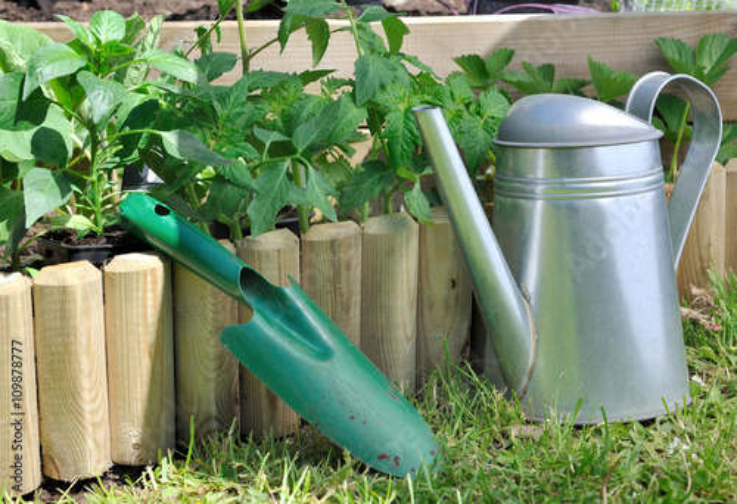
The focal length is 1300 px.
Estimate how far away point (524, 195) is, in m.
1.025
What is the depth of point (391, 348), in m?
1.083
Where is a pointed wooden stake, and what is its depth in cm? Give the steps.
Pixel: (72, 370)
Endpoints: (67, 264), (75, 476)
Apparent size = √((75 - 67)² + (476 - 264)²) = 212 px
Actual size ≈ 15.3 cm
Distance from the camera = focal length × actual size / apparent size = 1300 × 15.3 / 212 = 93.8 cm
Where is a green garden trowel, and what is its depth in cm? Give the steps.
Pixel: (298, 350)
Endpoints: (127, 196), (431, 470)
Apparent size = √((431 - 127)² + (470 - 196)²) = 409 px
Actual size ≈ 30.0 cm
Distance from the camera = focal length × actual size / apparent size = 1300 × 30.0 / 409 = 95.4 cm
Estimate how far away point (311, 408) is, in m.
0.956
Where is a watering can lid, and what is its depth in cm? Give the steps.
Pixel: (569, 124)
Endpoints: (501, 121), (661, 131)
Apparent size = √((661 - 501)² + (131 - 121)²) = 160 px
Actual size ≈ 12.3 cm
Distance from the camera = focal length × actual size / apparent size = 1300 × 12.3 / 160 = 99.9 cm
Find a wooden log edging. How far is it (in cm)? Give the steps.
Pixel: (139, 357)
Endpoints: (137, 254), (142, 464)
Apparent size = √((142 - 137)² + (464 - 254)²) = 210 px
Actual size ≈ 15.7 cm
Distance from the camera = focal length × actual size / apparent size = 1300 × 15.7 / 210 = 97.2 cm
